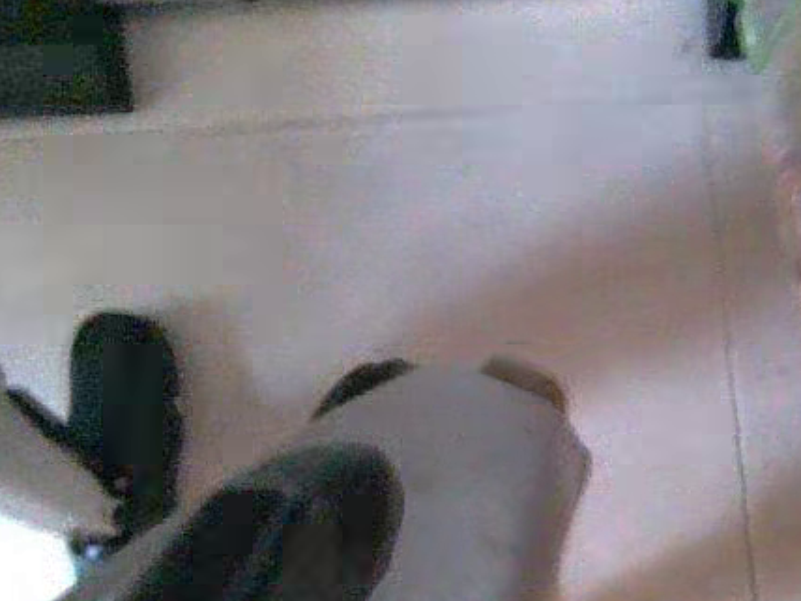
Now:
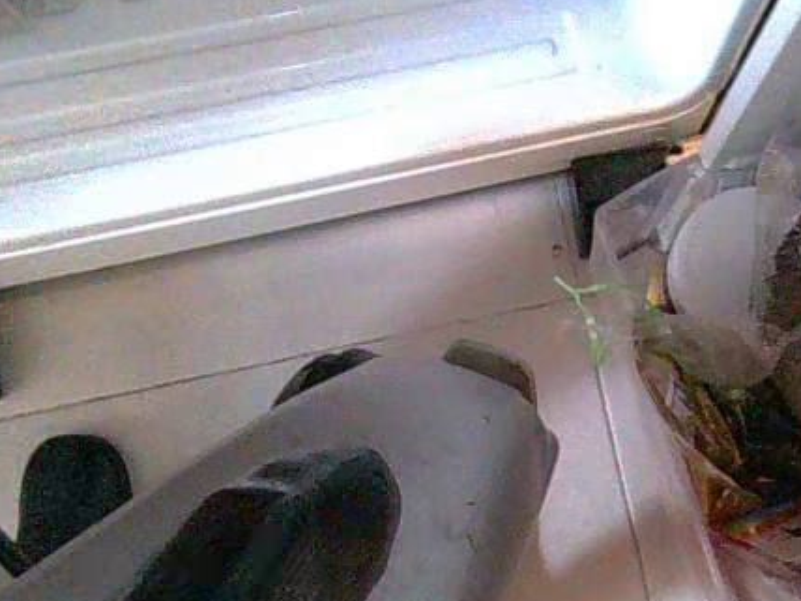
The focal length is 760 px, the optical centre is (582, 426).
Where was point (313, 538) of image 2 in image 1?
on the gripper
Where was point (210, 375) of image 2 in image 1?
[336, 112]
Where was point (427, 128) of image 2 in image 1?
out of view
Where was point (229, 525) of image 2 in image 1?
on the gripper
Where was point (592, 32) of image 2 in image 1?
out of view
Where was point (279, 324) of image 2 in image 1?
[408, 69]
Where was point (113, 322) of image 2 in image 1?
[251, 50]
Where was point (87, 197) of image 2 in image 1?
out of view
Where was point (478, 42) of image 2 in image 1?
out of view
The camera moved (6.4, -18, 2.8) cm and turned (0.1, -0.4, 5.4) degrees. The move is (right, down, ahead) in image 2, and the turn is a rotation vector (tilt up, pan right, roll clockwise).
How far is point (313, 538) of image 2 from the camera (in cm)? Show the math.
Match in image 1: it moves with the camera, so can't triangulate
Estimated depth ≈ 7.9 cm
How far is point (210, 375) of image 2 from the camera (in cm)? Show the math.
Match in image 1: (336, 112)
Lens distortion: small
With the camera's turn undone = (336, 112) rotated by (-0.1, 0.4, -5.4) degrees = (314, 139)
Shift in y = 139 - 375 = -236 px
Pixels from centre = 139 - 426 = -287 px
Depth = (focal length · move down - pixels from centre · move ahead) / shift = (760 · (-18) - (-287) · 2.8) / (-236) = (-13680 - (-803.6)) / (-236) = -12876.4 / (-236) = 54.6 cm
